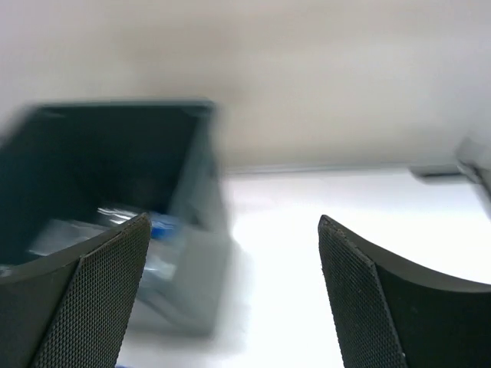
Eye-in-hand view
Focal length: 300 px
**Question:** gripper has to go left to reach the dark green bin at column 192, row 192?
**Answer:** yep

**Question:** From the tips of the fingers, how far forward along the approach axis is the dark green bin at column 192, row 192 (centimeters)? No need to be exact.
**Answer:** 12 centimeters

